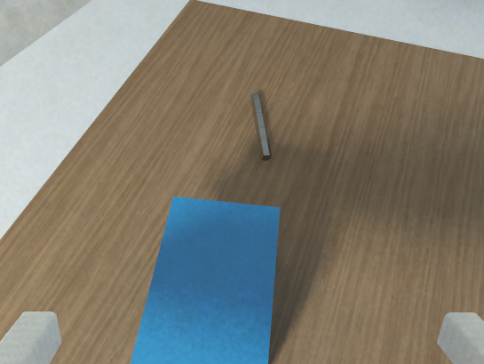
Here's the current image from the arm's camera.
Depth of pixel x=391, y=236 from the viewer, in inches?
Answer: 6.7 inches
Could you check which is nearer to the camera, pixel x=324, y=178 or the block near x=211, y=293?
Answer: the block near x=211, y=293
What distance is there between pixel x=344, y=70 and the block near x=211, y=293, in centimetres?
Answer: 18.3 centimetres
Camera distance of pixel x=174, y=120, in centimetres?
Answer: 21.3 centimetres
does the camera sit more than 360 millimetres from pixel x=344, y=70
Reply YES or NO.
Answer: NO
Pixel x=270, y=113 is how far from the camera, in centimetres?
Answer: 21.3 centimetres
